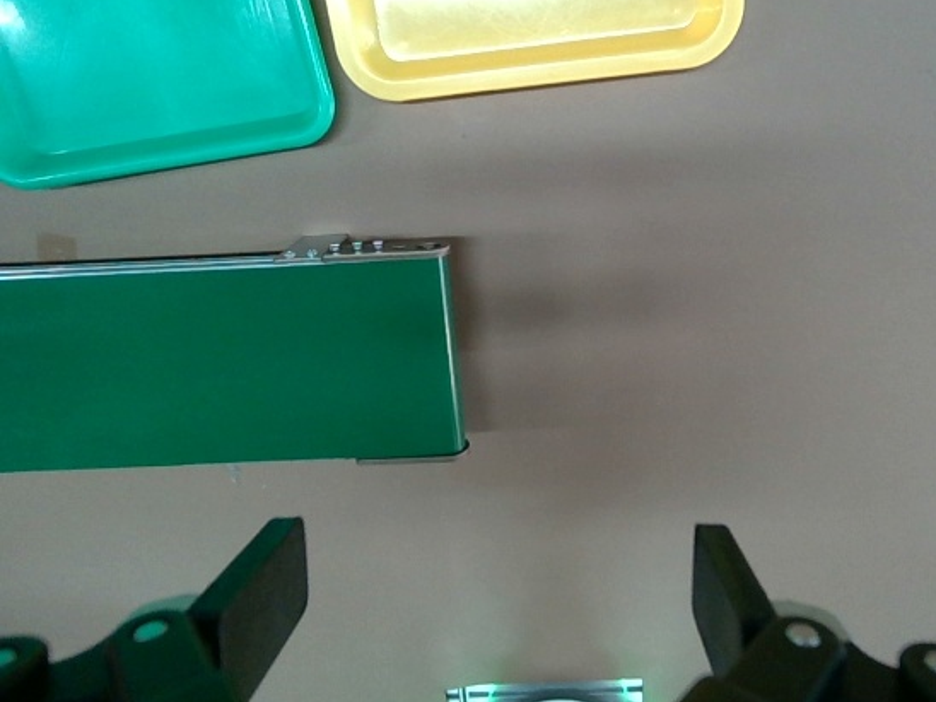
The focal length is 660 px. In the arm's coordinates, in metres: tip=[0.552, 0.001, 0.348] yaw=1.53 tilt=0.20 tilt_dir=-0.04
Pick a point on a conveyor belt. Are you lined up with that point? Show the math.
Conveyor belt: pixel (224, 366)
Going straight down, the gripper lands at: (531, 232)
Offset right in the picture ≈ -0.212 m
Offset up in the picture ≈ -0.077 m
Picture right, in the arm's axes = (cos(yaw), sin(yaw)) = (cos(1.53), sin(1.53)) = (0.041, 0.999)
Picture up, in the arm's axes = (-sin(yaw), cos(yaw)) = (-0.999, 0.041)
Move = offset right × picture right + offset up × picture up = -0.212 × (0.041, 0.999) + (-0.077) × (-0.999, 0.041) = (0.068, -0.215) m
Goal = tip + move = (0.552, 0.001) + (0.068, -0.215) = (0.620, -0.214) m
Distance to move = √(0.068² + (-0.215)²) = 0.225 m
Lined up (within 0.02 m)? 0.225 ≥ 0.02, so no
